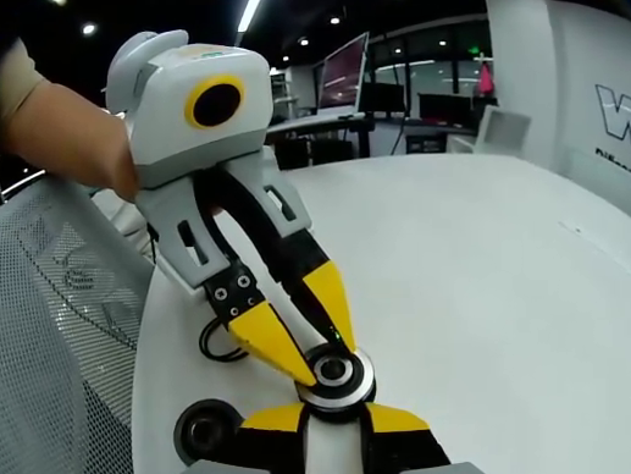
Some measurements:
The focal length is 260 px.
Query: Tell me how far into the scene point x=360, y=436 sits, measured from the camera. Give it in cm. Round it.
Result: 10 centimeters.
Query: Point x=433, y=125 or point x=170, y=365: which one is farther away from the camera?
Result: Point x=433, y=125.
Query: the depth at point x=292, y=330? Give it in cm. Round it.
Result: 17 centimeters.
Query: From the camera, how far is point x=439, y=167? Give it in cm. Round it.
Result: 53 centimeters.
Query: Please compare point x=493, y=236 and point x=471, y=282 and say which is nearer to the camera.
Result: Point x=471, y=282.
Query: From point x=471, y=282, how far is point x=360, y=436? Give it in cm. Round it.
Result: 16 centimeters.
